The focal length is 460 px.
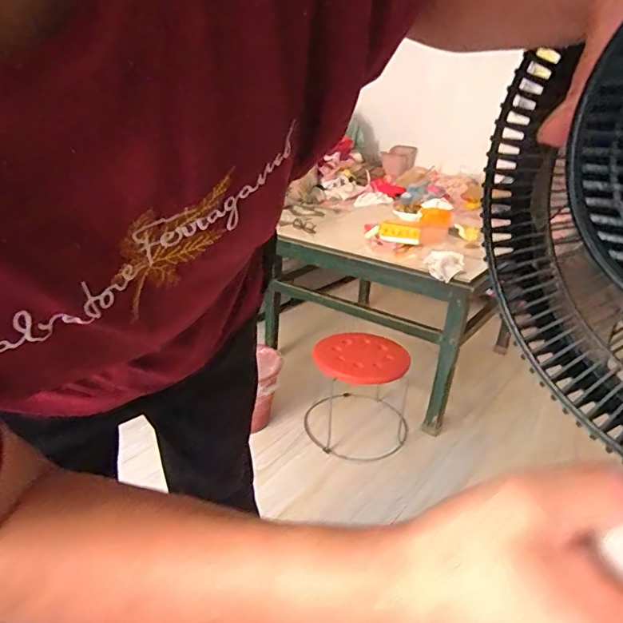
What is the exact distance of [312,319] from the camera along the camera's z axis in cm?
200.3

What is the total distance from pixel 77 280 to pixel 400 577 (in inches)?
7.01

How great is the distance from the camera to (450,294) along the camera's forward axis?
142.5 cm

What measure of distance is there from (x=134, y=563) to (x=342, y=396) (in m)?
1.620

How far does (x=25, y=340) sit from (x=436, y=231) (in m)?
1.887

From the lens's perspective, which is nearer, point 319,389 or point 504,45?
point 504,45

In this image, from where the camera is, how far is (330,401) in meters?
1.715

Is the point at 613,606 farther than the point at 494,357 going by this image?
No

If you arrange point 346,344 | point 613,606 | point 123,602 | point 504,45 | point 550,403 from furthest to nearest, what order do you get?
point 550,403 > point 346,344 > point 504,45 > point 123,602 > point 613,606

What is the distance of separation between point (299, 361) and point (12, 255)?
171.3 centimetres

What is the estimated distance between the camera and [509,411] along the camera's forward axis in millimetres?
2127

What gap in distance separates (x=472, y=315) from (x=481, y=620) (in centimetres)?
148.2

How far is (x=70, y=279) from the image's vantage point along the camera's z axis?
0.652 ft

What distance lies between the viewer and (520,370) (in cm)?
214.5

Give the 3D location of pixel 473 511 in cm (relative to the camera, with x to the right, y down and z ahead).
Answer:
(5.8, 7.2, 16.7)

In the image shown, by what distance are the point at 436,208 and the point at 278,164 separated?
187.9cm

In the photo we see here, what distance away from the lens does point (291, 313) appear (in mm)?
2006

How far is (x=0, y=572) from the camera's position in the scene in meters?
0.207

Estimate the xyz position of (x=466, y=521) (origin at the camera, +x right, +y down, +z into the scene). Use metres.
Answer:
(0.056, 0.076, 0.167)

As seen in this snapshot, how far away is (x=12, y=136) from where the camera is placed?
162 mm

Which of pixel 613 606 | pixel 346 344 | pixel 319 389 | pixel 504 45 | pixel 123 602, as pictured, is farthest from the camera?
pixel 319 389

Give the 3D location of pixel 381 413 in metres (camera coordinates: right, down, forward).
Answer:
(0.263, 0.384, 1.751)

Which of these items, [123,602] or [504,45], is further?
[504,45]
